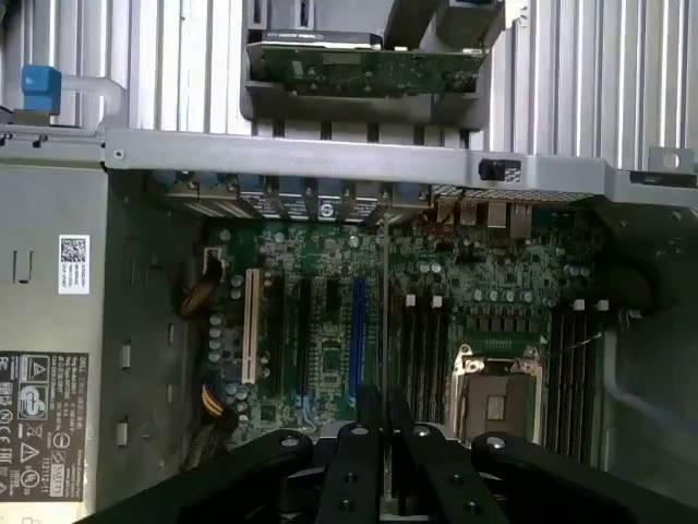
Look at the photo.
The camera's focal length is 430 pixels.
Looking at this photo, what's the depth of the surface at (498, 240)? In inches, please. 14 in.
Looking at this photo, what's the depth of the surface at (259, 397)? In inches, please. 13 in.
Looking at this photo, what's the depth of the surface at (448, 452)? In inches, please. 4 in.
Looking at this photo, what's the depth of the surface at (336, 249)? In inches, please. 13 in.
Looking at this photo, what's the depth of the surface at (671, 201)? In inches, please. 9 in.
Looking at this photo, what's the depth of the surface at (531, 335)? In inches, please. 14 in.
